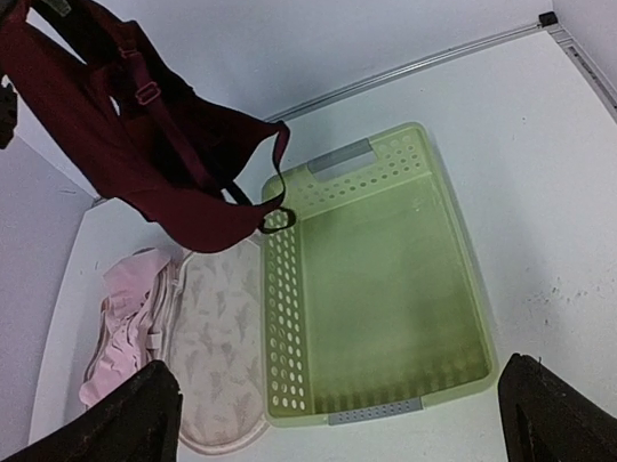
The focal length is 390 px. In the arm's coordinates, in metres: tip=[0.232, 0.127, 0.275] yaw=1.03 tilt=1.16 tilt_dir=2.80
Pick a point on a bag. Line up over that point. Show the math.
Bag: at (166, 153)
Where the gripper would land: (476, 421)
Gap right in the picture ≈ -0.146 m
Gap up in the picture ≈ 0.164 m
Picture right, in the arm's axes = (cos(yaw), sin(yaw)) = (cos(1.03), sin(1.03)) = (0.515, 0.857)
Picture up, in the arm's axes = (-sin(yaw), cos(yaw)) = (-0.857, 0.515)
Move = gap right × picture right + gap up × picture up = -0.146 × (0.515, 0.857) + 0.164 × (-0.857, 0.515) = (-0.216, -0.041) m
Goal = tip + move = (0.232, 0.127) + (-0.216, -0.041) = (0.016, 0.086) m
Length of the move = √((-0.216)² + (-0.041)²) = 0.220 m
Lined up to begin with (within 0.02 m)? 0.220 ≥ 0.02, so no
